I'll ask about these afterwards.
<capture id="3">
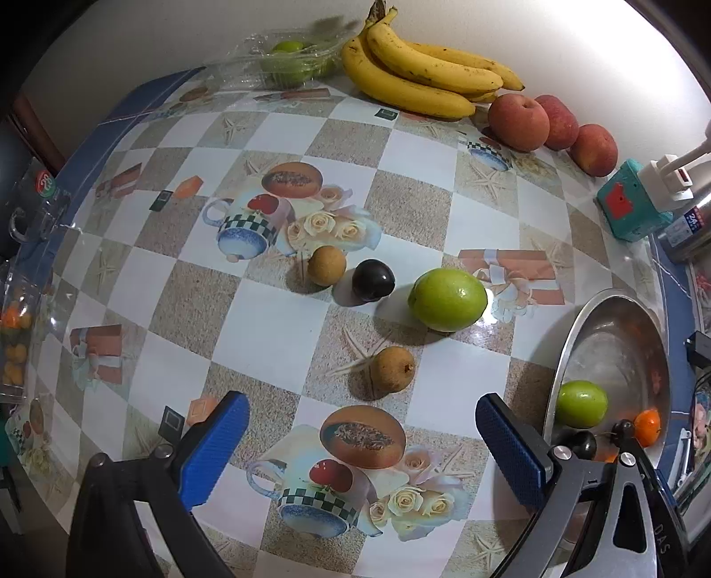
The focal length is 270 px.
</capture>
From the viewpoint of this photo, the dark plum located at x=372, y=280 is 16.4 centimetres away.
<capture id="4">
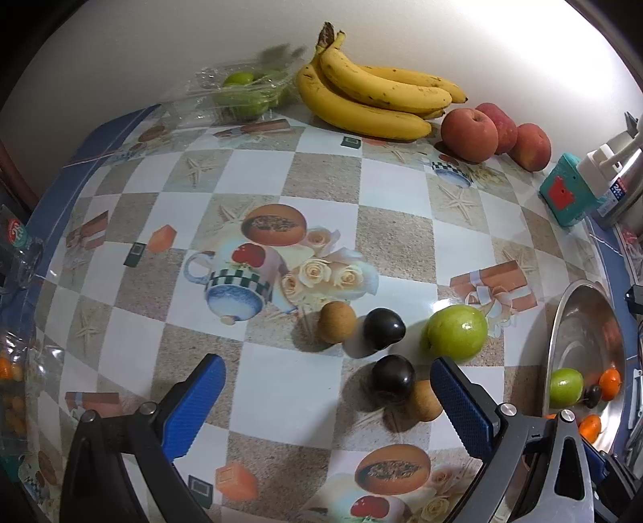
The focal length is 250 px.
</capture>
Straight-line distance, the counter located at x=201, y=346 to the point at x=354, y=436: 11.9 centimetres.
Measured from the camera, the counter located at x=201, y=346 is 15.2 centimetres away.
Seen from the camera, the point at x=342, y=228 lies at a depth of 19.1 centimetres.
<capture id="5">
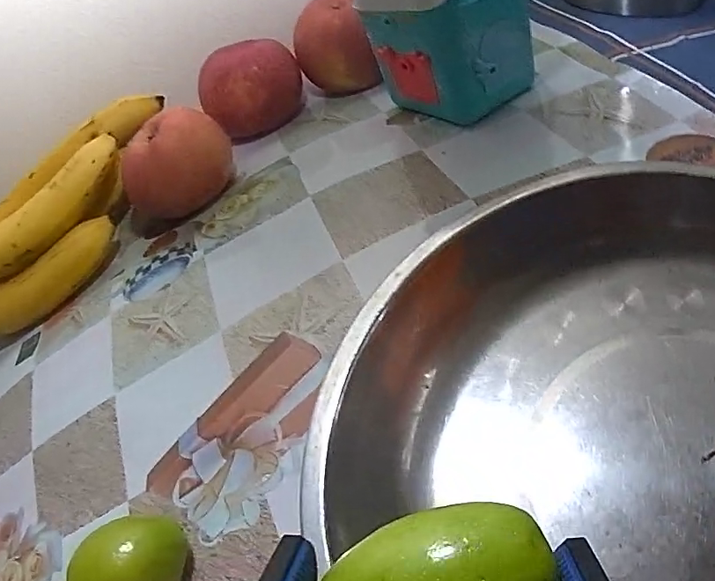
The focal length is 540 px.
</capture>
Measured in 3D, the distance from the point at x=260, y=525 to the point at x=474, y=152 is 21.3 centimetres.
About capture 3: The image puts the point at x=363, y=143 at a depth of 21.6 centimetres.
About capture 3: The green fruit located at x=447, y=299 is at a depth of 14.7 centimetres.
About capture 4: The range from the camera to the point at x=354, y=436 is 13.5 centimetres.
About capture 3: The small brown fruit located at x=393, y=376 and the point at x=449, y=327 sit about 4.4 centimetres from each other.
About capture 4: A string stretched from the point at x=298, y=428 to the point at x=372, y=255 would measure 13.3 centimetres.
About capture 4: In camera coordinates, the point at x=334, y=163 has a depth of 21.8 centimetres.
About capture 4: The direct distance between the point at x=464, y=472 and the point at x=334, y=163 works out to 28.9 centimetres.
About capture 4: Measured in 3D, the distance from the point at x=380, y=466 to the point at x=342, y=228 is 17.7 centimetres.
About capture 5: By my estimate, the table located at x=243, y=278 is 27.4 centimetres from the camera.
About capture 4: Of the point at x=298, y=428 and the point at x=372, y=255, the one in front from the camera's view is the point at x=298, y=428.
